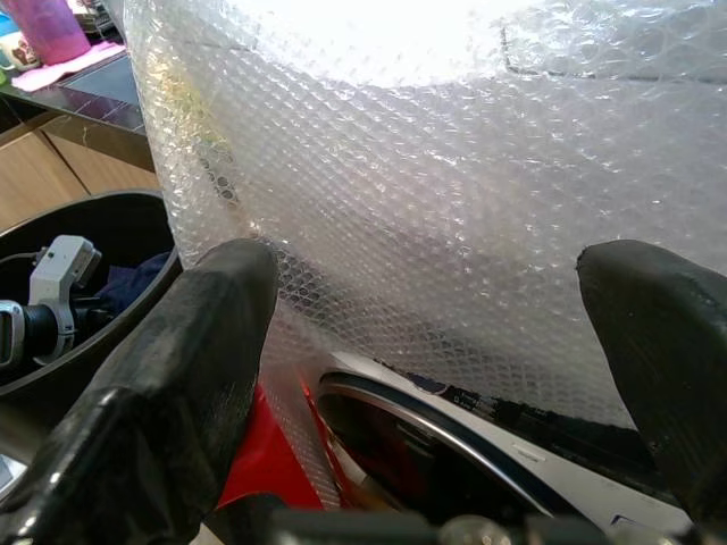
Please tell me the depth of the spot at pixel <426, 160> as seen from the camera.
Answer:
The camera sees the spot at pixel <426, 160> at a depth of 7.4 inches.
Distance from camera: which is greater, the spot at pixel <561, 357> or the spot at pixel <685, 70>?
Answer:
Of the pair the spot at pixel <561, 357> and the spot at pixel <685, 70>, the one farther out is the spot at pixel <561, 357>.
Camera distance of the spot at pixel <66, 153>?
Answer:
The depth at the spot at pixel <66, 153> is 42.6 inches.
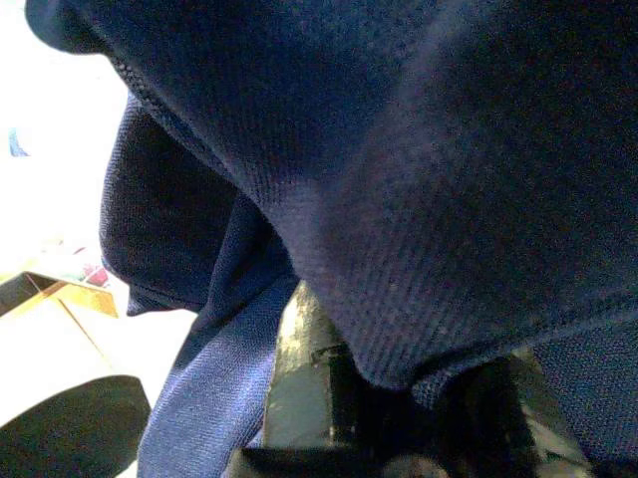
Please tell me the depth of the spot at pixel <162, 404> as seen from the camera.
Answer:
The camera sees the spot at pixel <162, 404> at a depth of 4.1 inches.
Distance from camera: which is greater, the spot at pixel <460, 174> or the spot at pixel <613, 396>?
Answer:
Of the pair the spot at pixel <460, 174> and the spot at pixel <613, 396>, the one farther out is the spot at pixel <613, 396>.
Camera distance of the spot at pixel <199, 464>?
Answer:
The depth at the spot at pixel <199, 464> is 3.5 inches.
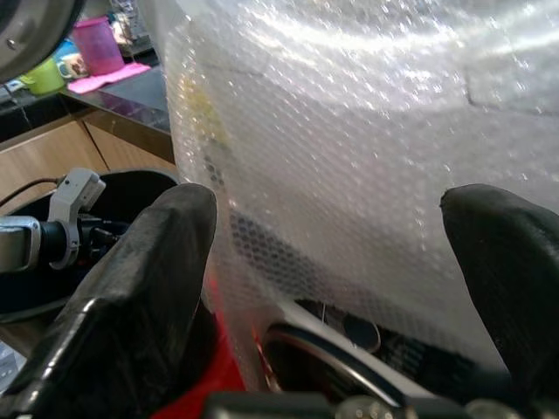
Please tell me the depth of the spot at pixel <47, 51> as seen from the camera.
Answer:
The camera sees the spot at pixel <47, 51> at a depth of 13.8 inches.
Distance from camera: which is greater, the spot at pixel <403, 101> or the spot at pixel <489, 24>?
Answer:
Of the pair the spot at pixel <403, 101> and the spot at pixel <489, 24>, the one farther out is the spot at pixel <403, 101>.
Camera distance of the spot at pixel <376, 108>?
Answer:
The depth at the spot at pixel <376, 108> is 7.1 inches.
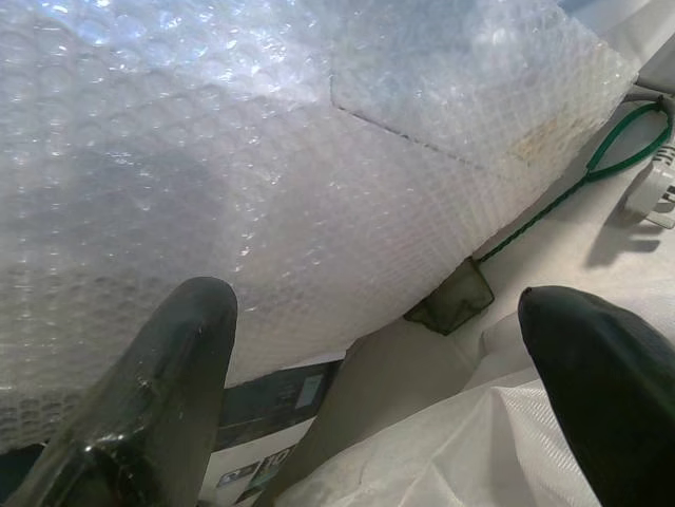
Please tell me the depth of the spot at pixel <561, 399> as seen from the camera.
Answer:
The camera sees the spot at pixel <561, 399> at a depth of 3.3 inches.
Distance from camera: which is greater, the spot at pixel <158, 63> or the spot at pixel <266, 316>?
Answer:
Of the pair the spot at pixel <158, 63> and the spot at pixel <266, 316>, the one farther out is the spot at pixel <266, 316>.
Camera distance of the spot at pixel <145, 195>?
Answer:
The depth at the spot at pixel <145, 195> is 5.7 inches.
